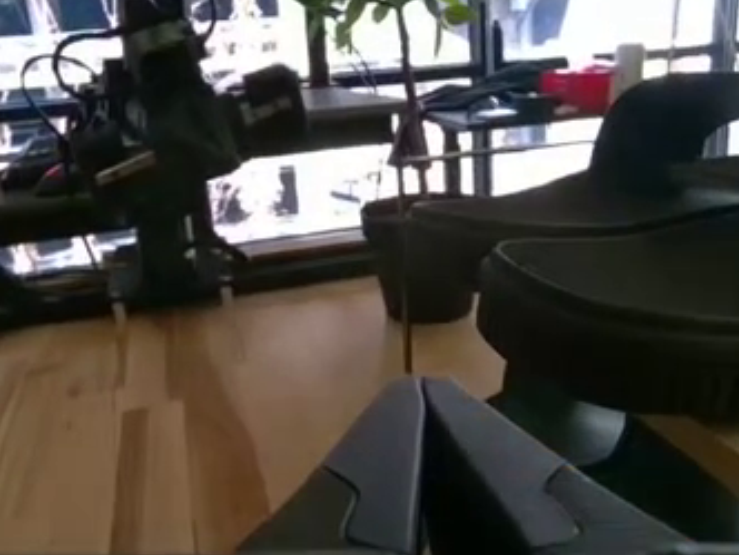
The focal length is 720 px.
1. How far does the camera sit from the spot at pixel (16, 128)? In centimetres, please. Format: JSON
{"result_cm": 317.8}
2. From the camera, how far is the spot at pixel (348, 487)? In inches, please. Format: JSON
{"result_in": 2.7}
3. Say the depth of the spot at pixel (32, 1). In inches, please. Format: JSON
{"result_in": 121.0}
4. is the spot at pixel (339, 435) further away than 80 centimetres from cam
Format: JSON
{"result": false}
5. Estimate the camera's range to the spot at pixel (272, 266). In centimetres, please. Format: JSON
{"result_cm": 80.0}
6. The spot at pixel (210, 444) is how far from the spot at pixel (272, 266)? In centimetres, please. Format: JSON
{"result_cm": 33.9}
